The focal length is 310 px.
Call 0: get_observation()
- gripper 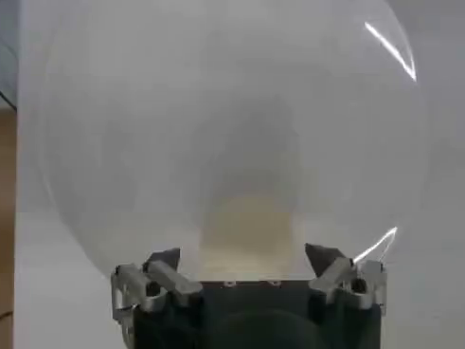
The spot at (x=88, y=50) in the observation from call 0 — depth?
Around 22.3 cm
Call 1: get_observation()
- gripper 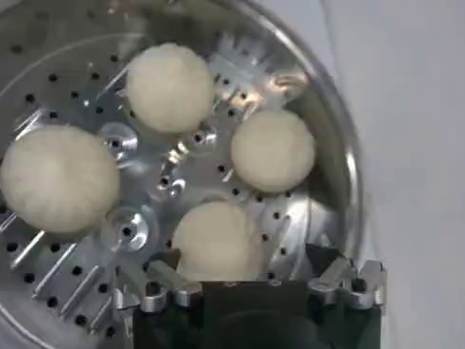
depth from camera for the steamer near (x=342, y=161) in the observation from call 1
Around 25.6 cm
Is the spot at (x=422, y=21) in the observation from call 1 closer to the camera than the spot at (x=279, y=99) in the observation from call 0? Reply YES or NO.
NO
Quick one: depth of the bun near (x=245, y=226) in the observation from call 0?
Around 26.3 cm
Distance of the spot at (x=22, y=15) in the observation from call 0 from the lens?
Around 23.1 cm
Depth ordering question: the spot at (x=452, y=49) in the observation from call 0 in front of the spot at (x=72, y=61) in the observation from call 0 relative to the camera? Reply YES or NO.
NO
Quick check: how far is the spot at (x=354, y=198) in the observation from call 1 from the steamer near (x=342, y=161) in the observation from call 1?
Around 3.3 cm
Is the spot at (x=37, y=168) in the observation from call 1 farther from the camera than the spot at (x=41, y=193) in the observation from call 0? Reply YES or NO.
NO
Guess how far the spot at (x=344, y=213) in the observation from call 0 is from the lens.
Around 27.8 cm
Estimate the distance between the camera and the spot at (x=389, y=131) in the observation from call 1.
Around 48.7 cm
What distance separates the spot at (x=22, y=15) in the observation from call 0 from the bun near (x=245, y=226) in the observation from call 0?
Around 23.8 cm
